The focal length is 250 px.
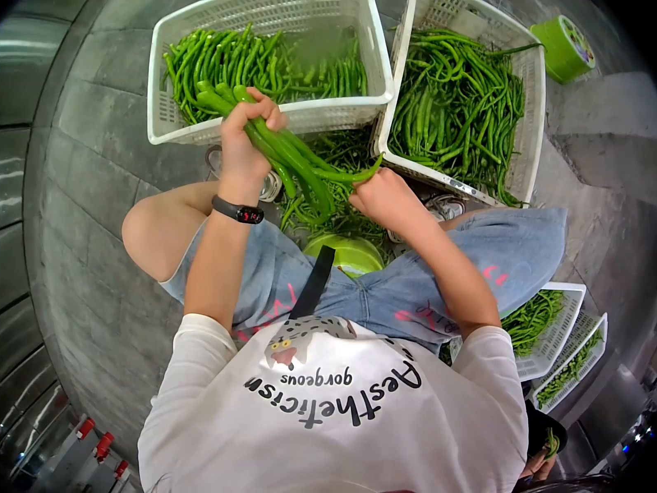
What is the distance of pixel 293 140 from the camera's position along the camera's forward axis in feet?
0.969

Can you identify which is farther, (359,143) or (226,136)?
(359,143)

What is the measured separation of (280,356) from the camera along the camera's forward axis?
0.272 meters

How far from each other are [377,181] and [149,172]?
87.0 cm

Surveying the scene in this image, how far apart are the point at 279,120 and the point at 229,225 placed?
141 millimetres

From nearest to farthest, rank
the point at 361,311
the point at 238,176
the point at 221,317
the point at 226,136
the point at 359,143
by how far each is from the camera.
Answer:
1. the point at 226,136
2. the point at 238,176
3. the point at 221,317
4. the point at 361,311
5. the point at 359,143

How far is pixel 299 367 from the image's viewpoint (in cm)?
26.3

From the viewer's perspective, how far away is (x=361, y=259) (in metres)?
0.602

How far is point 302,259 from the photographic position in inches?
18.41

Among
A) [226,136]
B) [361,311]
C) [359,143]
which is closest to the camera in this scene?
[226,136]

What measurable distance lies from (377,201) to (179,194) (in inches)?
12.36

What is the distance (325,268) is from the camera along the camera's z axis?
0.475m

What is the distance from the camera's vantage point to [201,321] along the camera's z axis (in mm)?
279

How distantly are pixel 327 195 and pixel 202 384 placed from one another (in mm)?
280

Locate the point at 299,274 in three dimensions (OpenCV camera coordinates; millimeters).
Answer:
(-51, 48, 439)

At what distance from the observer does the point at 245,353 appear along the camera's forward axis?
0.955 feet

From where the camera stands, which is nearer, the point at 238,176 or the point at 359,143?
the point at 238,176

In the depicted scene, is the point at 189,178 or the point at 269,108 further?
the point at 189,178

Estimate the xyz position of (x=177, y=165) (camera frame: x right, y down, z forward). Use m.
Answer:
(-0.519, -0.288, 0.730)

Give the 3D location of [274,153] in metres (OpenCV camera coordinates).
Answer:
(-0.061, -0.107, 0.271)

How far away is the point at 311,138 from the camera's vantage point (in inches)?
26.93

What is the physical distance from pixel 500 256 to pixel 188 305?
1.580 ft

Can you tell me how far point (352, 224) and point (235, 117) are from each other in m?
0.518
